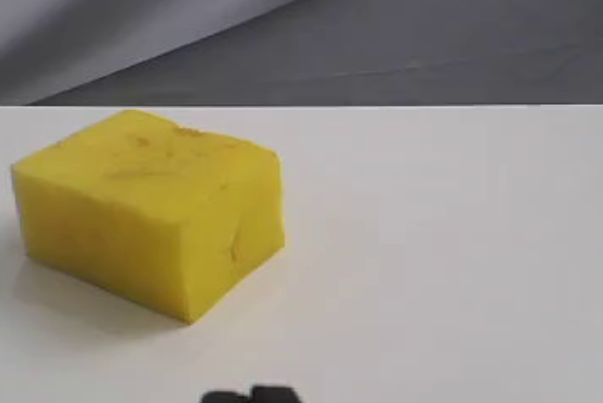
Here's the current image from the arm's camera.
Input: Say someone nudges the sponge straight toward the middle of the picture. Would it slide right or left?
Output: right
Input: To reach the sponge from the image centre, should the gripper move away from or towards the image's left edge?
Output: towards
